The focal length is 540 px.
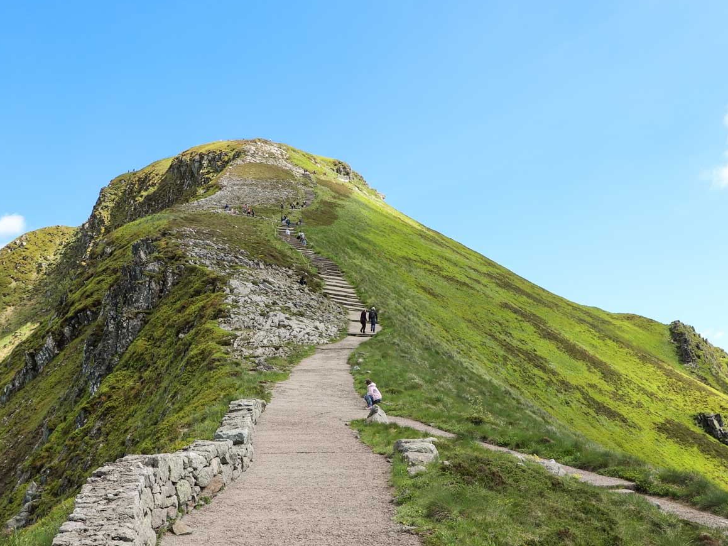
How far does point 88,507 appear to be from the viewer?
1161cm

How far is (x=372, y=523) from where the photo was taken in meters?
14.2

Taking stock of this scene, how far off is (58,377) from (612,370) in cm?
6902

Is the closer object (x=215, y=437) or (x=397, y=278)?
(x=215, y=437)

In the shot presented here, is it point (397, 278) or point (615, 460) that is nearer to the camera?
point (615, 460)

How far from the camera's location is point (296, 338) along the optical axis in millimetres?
39358

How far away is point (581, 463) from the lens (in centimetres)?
2159

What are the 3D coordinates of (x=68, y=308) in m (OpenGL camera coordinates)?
(-33.93, -4.27, -62.98)

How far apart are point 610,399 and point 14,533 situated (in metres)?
66.6

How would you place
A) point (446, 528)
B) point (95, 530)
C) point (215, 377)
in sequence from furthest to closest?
1. point (215, 377)
2. point (446, 528)
3. point (95, 530)

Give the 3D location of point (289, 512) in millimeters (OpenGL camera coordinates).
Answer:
(-2087, -6791, -15037)

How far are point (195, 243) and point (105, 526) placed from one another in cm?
4341

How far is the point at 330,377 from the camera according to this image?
105ft

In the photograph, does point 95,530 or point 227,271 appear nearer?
point 95,530

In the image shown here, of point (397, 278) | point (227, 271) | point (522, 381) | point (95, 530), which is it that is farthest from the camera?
point (397, 278)

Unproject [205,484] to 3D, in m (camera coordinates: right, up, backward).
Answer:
(-4.85, -6.50, -16.37)

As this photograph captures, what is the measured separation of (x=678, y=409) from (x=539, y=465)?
69166 mm

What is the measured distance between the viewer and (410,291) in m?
63.2

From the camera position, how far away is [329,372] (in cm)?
3311

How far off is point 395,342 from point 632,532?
26.5 m

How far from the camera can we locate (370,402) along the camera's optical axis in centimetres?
2514

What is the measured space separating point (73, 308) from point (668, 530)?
198 ft

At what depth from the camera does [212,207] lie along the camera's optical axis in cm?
7646
